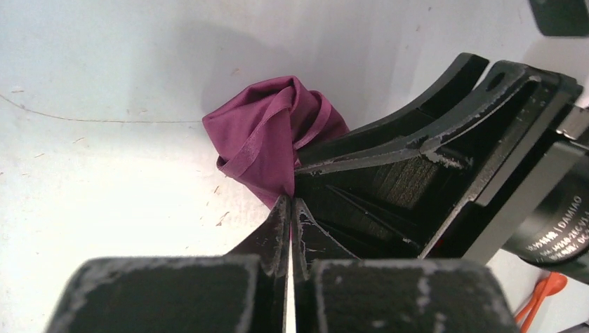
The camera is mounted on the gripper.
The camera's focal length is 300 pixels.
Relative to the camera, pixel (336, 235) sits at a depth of 14.1 cm.
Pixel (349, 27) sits 18.6 cm from the camera.
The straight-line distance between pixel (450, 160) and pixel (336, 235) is 6.0 cm.
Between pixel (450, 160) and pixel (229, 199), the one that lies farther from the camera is pixel (229, 199).
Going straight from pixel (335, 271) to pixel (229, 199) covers 15.9 cm.
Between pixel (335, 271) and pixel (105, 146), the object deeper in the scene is pixel (105, 146).
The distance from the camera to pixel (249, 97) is 16.2 cm.
